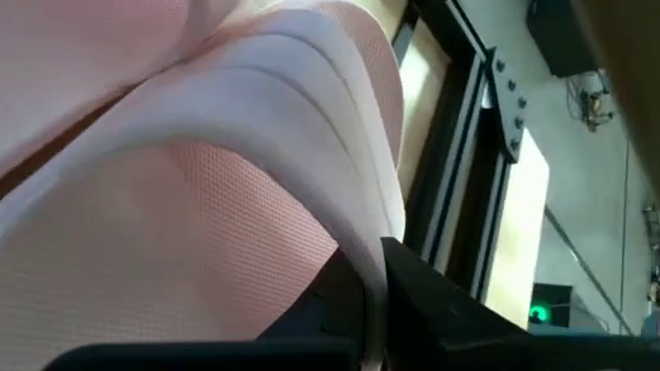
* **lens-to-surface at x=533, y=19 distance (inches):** 125.3
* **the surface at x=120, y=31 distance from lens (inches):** 5.6
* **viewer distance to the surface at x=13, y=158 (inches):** 4.7
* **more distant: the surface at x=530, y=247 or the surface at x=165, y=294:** surface at x=530, y=247
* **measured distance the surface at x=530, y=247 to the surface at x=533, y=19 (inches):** 134.7
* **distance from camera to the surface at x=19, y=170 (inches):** 4.7
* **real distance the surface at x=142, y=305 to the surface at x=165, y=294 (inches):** 0.3
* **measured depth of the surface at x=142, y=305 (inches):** 5.3
